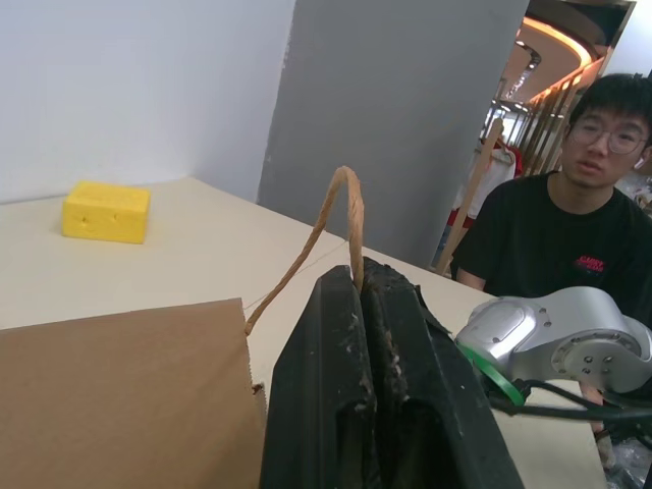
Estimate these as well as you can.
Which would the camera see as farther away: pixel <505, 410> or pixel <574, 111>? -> pixel <574, 111>
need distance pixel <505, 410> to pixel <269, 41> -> 87.4 cm
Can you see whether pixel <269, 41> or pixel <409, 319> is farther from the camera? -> pixel <269, 41>
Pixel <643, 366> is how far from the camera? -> 26.0 cm
